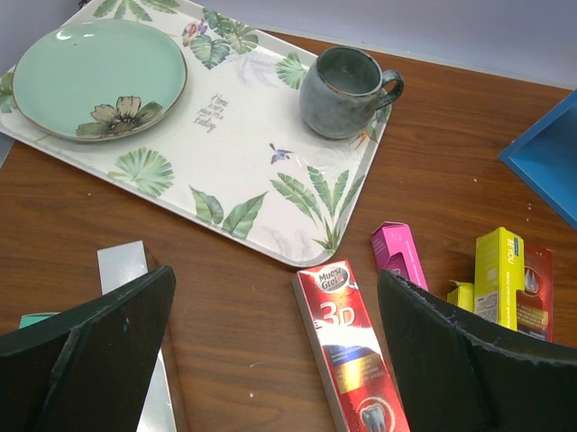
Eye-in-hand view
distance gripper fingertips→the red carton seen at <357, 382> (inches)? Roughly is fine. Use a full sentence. The separation between the fingertips and the red carton seen at <357, 382> measures 9 inches.
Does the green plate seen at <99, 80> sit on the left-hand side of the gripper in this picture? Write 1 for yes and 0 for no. 1
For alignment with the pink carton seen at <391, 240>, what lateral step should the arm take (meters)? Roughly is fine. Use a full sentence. The left/right gap between the gripper fingers and the pink carton seen at <391, 240> measures 0.12 meters to the right.
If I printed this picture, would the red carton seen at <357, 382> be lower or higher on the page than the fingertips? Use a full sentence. In the picture, the red carton seen at <357, 382> appears lower than the fingertips.
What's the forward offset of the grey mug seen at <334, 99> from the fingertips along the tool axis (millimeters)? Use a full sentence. Depth-wise, along the approach, the grey mug seen at <334, 99> lies in front of the fingers by 281 millimeters.
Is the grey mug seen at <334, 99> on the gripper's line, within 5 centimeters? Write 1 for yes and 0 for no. 0
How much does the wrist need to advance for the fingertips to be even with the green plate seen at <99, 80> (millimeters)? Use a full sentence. In the pointing direction, the distance still to close between the jaws and the green plate seen at <99, 80> is 342 millimeters.
